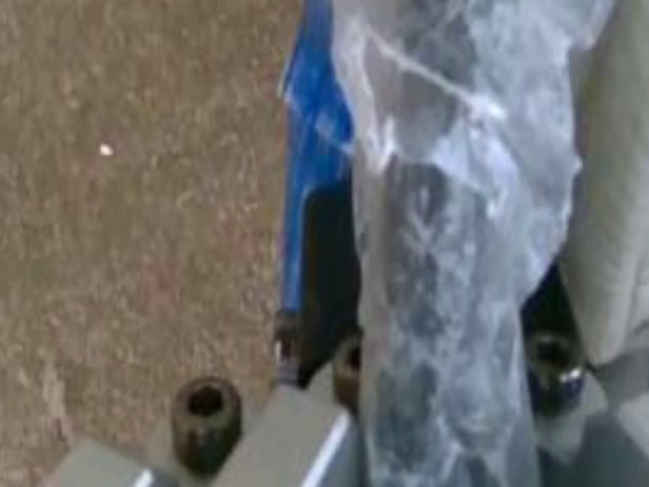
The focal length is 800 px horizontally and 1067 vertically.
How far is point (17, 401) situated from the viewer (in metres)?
0.325

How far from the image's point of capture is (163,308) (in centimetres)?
33.0

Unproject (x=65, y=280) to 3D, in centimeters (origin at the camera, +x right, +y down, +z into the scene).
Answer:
(-10.7, 1.1, 33.1)

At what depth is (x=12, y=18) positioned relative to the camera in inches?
13.64

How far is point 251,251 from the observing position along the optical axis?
33.4 centimetres

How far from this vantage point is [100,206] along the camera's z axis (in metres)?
0.335

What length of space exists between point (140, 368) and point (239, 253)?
53 mm

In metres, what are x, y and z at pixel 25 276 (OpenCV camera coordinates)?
(-0.124, 0.010, 0.331)

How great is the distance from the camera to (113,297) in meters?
0.330

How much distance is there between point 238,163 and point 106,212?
2.26 inches

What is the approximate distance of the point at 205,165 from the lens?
0.338 meters

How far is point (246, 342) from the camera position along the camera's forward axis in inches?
12.93

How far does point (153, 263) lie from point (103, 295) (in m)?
0.023

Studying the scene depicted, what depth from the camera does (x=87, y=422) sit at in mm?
323

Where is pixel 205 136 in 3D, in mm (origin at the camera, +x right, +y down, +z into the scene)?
(-51, -35, 340)

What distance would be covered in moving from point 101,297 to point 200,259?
0.139ft
